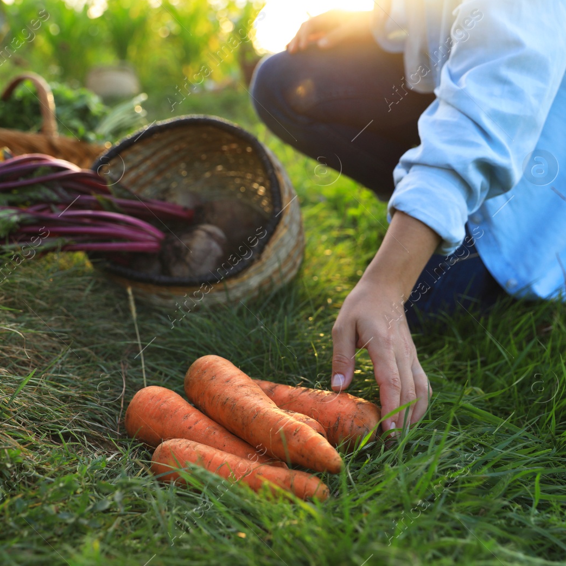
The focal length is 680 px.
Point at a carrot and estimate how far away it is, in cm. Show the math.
Position in the image: (231, 469)
Opposite edges: (153, 453), (329, 490)
Size in the image = sqrt((329 - 153)^2 + (490 - 453)^2) = 180 px
Real size: about 17.1 cm
Distance = focal length * real size / size in the image = 680 * 17.1 / 180 = 64.6 cm
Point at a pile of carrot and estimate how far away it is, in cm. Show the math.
Position in the image: (248, 428)
Opposite edges: (125, 418), (373, 435)
Size in the image = sqrt((373 - 125)^2 + (435 - 418)^2) = 249 px
Real size: about 25.6 cm
Distance = focal length * real size / size in the image = 680 * 25.6 / 249 = 69.9 cm
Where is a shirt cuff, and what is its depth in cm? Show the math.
Position in the image: (434, 203)
Opposite edges: (406, 175), (464, 239)
Size in the image = sqrt((464 - 406)^2 + (239 - 175)^2) = 86 px
Real size: about 8.4 cm
Distance = focal length * real size / size in the image = 680 * 8.4 / 86 = 66.4 cm
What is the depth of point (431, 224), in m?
0.649
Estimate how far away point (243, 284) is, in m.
0.911
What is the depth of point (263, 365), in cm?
84.8
